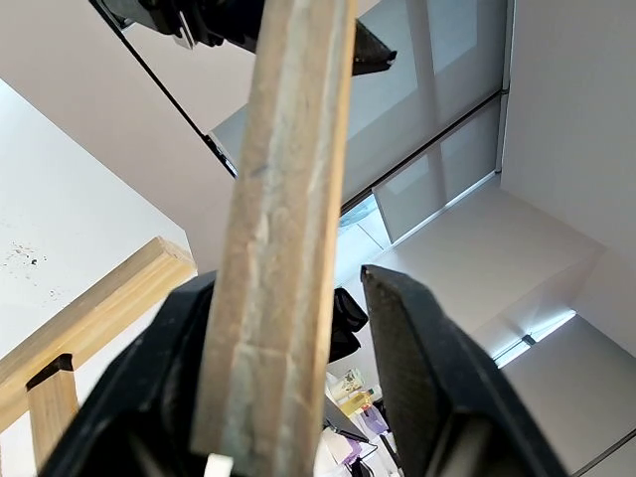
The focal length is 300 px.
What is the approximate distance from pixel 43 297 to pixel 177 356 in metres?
0.43

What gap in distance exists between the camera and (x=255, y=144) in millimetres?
73

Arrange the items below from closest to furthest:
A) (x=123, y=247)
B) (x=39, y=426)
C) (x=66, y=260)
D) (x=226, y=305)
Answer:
(x=226, y=305) < (x=39, y=426) < (x=66, y=260) < (x=123, y=247)

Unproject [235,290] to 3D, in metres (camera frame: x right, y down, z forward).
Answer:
(-0.017, 0.008, 0.065)

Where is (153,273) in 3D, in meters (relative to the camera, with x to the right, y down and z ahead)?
(-0.087, 0.010, 0.166)

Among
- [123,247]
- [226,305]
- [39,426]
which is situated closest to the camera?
[226,305]

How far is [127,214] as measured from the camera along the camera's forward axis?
2.229ft

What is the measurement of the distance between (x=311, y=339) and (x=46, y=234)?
529 millimetres

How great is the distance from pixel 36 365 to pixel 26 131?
60.8 centimetres

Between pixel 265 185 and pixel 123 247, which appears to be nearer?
pixel 265 185

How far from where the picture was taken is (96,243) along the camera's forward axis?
519 mm

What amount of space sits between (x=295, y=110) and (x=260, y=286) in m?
0.04

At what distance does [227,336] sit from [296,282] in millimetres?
18

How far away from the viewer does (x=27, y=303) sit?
0.34 meters

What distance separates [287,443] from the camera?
60mm

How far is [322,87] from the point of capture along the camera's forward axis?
0.08 meters

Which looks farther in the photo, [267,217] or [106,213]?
[106,213]

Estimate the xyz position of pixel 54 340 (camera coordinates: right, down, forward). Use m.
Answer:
(-0.133, 0.044, 0.155)

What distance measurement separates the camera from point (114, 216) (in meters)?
0.63

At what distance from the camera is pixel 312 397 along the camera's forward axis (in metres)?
0.06

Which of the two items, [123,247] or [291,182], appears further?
[123,247]

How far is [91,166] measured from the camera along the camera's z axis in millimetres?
678

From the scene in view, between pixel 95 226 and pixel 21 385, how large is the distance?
485 millimetres
